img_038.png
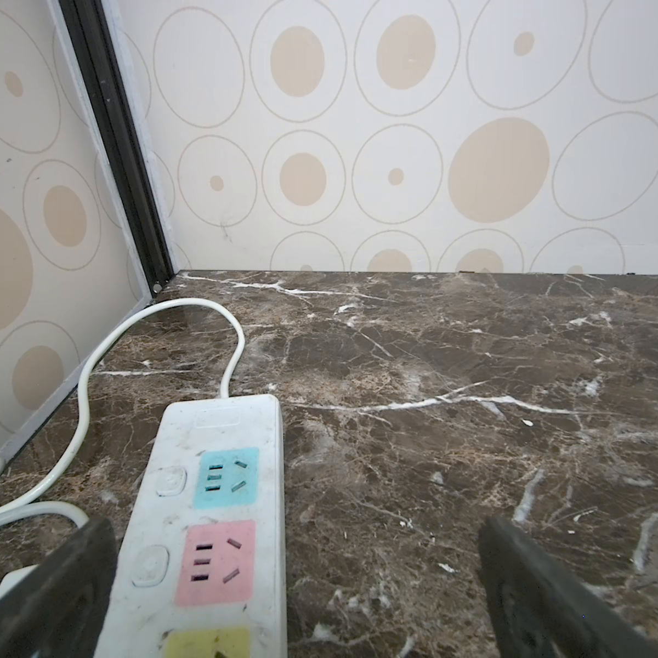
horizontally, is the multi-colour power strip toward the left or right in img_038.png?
left
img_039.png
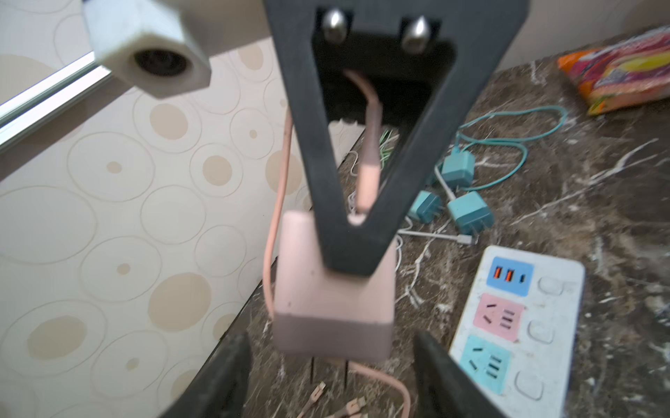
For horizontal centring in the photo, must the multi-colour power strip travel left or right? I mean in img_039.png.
left
